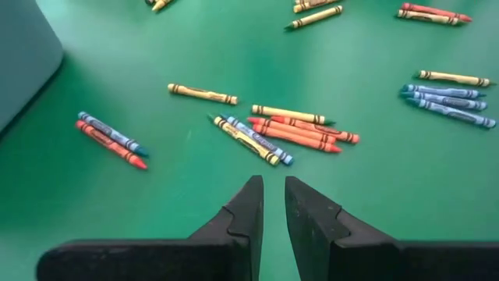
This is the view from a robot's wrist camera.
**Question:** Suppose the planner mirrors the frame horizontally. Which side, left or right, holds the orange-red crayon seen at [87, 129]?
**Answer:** Right

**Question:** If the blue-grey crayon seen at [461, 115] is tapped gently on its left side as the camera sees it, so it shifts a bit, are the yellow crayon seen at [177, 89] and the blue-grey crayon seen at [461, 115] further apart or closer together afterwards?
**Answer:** Further apart

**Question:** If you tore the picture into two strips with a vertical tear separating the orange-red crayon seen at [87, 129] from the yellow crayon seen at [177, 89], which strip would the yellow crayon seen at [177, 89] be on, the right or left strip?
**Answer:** Right

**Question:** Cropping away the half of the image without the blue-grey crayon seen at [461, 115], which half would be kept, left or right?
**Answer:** Right

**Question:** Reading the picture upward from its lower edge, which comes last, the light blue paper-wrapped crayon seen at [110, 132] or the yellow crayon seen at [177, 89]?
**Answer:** The yellow crayon

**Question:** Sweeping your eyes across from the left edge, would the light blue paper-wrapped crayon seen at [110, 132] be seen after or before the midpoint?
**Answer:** Before

